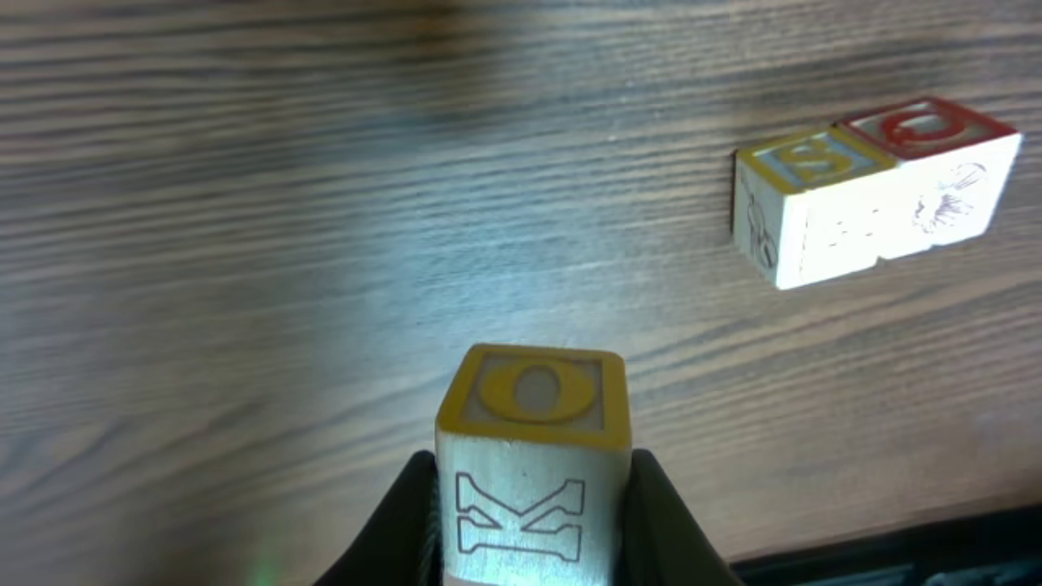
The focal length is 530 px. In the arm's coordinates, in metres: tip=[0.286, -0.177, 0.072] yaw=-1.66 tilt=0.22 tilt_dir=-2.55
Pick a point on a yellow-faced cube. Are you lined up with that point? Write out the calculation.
Yellow-faced cube: at (533, 415)
Where the gripper would land: (517, 481)
Error right in the image ≈ 0.001 m
Error up in the image ≈ 0.019 m
Image right, in the arm's axes = (cos(yaw), sin(yaw)) = (cos(-1.66), sin(-1.66)) = (-0.089, -0.996)
Image up, in the arm's axes = (-sin(yaw), cos(yaw)) = (0.996, -0.089)
Move = error right · image right + error up · image up = 0.001 · (-0.089, -0.996) + 0.019 · (0.996, -0.089) = (0.019, -0.003) m
Goal = tip + move = (0.286, -0.177) + (0.019, -0.003) = (0.305, -0.180) m
Distance to move = √(0.019² + (-0.003)²) = 0.019 m
Lined up (within 0.02 m)? 0.019 < 0.02, so yes
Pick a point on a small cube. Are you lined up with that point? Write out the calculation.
Small cube: at (953, 147)
Where the gripper would land: (517, 481)
Error right in the image ≈ 0.115 m
Error up in the image ≈ 0.037 m
Image right, in the arm's axes = (cos(yaw), sin(yaw)) = (cos(-1.66), sin(-1.66)) = (-0.089, -0.996)
Image up, in the arm's axes = (-sin(yaw), cos(yaw)) = (0.996, -0.089)
Move = error right · image right + error up · image up = 0.115 · (-0.089, -0.996) + 0.037 · (0.996, -0.089) = (0.027, -0.118) m
Goal = tip + move = (0.286, -0.177) + (0.027, -0.118) = (0.313, -0.295) m
Distance to move = √(0.027² + (-0.118)²) = 0.121 m
Lined up (within 0.02 m)? 0.121 ≥ 0.02, so no
